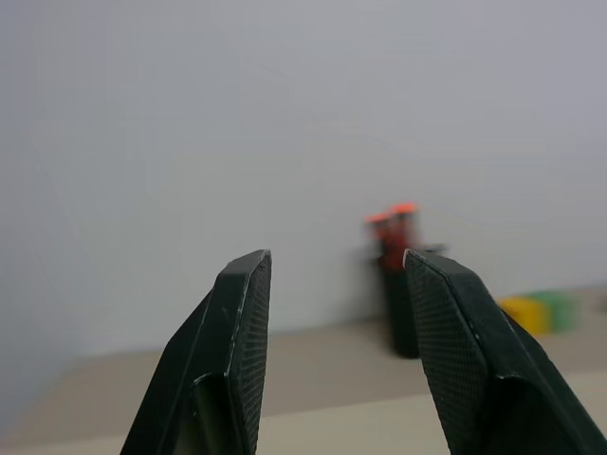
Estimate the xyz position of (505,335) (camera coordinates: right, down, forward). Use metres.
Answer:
(0.034, 0.018, 0.063)

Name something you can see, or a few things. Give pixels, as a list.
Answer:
- pen holder (403, 309)

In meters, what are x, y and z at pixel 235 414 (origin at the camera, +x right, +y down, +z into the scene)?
(-0.011, 0.031, 0.062)

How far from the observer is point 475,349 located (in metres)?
0.062

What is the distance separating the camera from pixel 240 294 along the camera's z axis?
7.2cm

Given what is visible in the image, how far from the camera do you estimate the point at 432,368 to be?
0.084 metres

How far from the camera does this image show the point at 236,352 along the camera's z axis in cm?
6.3

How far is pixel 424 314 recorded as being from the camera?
87 millimetres

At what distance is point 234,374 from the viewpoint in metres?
0.061

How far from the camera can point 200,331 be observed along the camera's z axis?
0.067 m

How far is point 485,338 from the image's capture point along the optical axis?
6.2cm
